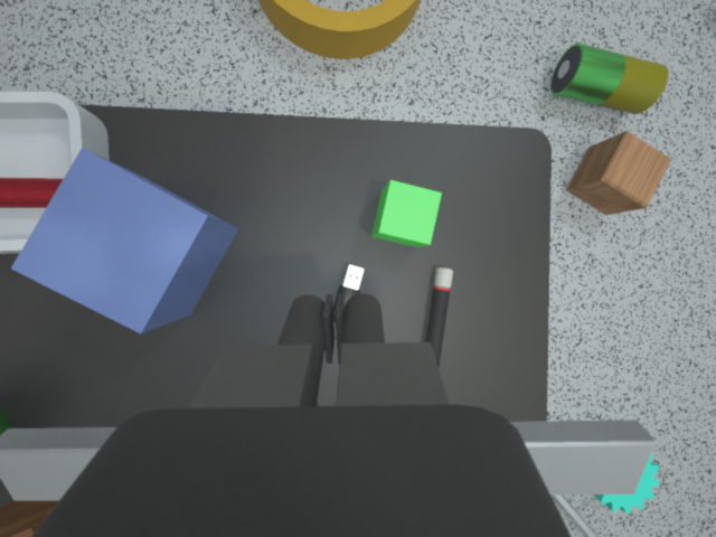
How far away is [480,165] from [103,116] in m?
0.205

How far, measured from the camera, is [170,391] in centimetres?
19.1

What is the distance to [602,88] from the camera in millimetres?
192

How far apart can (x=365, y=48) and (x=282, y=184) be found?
8.5 cm

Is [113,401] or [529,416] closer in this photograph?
[113,401]

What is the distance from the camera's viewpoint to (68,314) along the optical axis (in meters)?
0.186

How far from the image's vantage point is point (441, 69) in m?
0.205

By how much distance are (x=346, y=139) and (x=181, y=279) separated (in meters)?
0.113

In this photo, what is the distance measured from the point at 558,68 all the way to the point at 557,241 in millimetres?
98

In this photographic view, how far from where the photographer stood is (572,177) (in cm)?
21.3

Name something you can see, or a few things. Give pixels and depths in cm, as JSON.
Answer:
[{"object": "cube", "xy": [124, 245], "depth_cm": 13.9}, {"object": "pen", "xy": [439, 310], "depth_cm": 19.6}, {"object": "plug", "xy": [349, 285], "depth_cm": 19.1}, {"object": "block", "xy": [406, 214], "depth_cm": 17.6}, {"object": "battery", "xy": [27, 191], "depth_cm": 16.8}]

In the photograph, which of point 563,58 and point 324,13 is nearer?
point 324,13

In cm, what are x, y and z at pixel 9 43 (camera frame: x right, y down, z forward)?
(-17.7, -11.5, 18.2)

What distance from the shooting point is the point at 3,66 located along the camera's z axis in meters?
0.182

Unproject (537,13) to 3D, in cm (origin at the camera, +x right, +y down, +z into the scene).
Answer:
(10.5, -14.9, 21.0)

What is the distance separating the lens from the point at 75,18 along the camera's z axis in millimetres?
185

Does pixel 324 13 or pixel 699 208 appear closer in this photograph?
pixel 324 13

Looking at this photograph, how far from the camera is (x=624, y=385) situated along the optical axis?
0.218 meters
